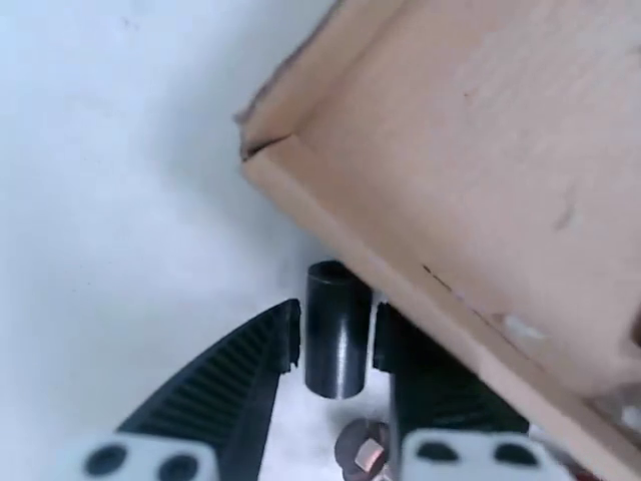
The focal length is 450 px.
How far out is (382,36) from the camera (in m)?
0.13

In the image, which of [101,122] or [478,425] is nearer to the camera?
[478,425]

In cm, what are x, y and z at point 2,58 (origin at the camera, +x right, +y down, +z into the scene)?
(-10.0, -5.6, 13.7)

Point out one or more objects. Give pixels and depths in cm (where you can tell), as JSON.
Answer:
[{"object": "sleeve", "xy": [336, 346], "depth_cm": 12.6}, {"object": "copper-headed bolt", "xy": [363, 448]}, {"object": "cardboard box", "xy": [481, 180], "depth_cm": 13.6}, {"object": "table", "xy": [120, 200], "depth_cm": 14.5}]

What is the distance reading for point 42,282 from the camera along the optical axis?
15.3 centimetres

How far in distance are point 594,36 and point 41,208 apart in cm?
17.4

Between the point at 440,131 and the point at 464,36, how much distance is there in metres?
0.03

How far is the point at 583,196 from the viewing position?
0.14 m

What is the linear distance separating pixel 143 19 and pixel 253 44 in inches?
1.26

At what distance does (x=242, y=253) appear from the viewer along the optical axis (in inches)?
5.87

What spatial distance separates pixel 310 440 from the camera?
168 millimetres

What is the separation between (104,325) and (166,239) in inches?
1.55

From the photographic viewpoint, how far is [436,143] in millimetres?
133

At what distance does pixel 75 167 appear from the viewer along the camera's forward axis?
142mm

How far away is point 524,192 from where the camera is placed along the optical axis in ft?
0.45

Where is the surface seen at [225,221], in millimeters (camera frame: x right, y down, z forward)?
(-33, -6, 146)

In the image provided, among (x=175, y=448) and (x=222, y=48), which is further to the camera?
(x=222, y=48)

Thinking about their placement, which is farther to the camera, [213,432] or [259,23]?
[259,23]
